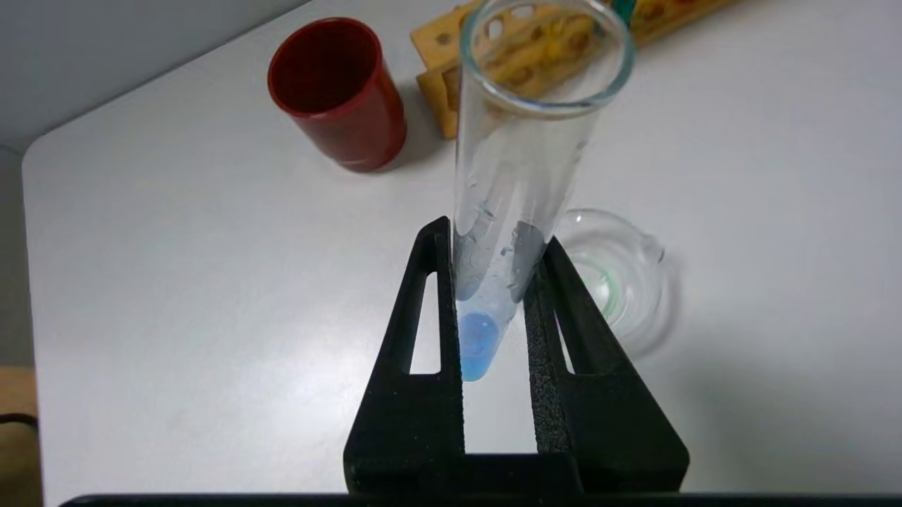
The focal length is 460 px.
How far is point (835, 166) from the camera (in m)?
0.309
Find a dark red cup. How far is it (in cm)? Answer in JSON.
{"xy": [333, 90], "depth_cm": 36.6}
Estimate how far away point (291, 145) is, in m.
0.406
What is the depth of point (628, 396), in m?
0.076
